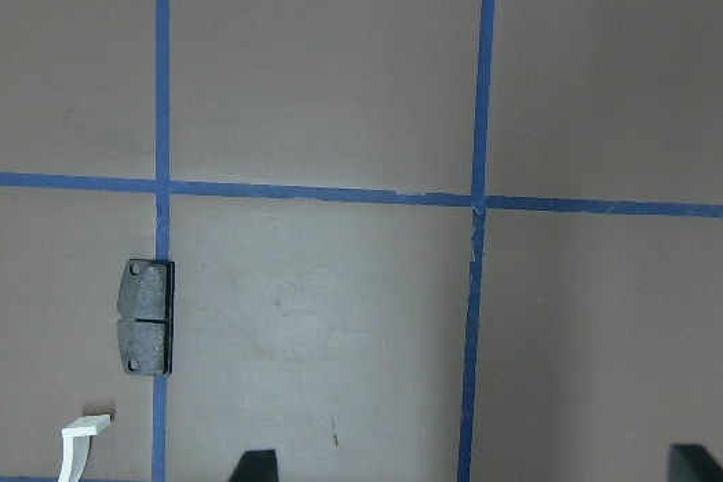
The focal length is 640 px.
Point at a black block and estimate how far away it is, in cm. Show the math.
Position in the image: (148, 317)
Edges: (145, 259), (145, 375)
Apparent size = 375 − 259 = 116 px
Physical size ≈ 9.0 cm
Distance from the camera = focal length × physical size / apparent size = 640 × 9.0 / 116 = 49.7 cm
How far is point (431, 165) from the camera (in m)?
0.49
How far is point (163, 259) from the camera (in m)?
0.49
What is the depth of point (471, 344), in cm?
51.4
